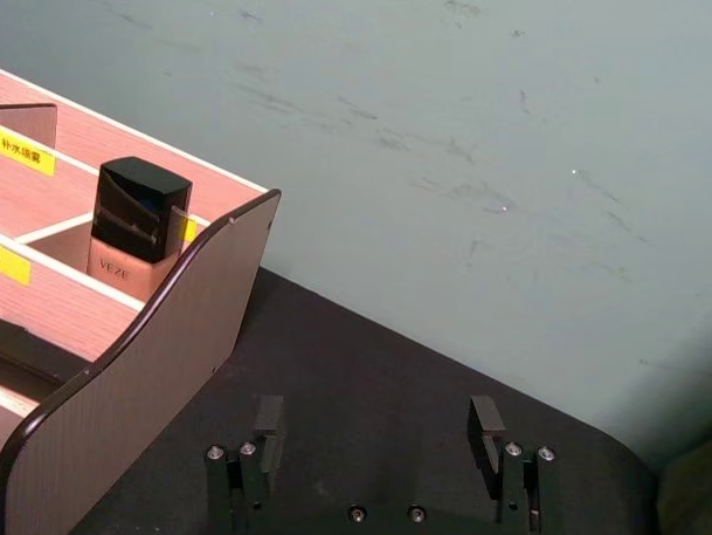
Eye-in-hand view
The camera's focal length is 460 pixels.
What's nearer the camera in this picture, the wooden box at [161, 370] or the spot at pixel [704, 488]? The wooden box at [161, 370].
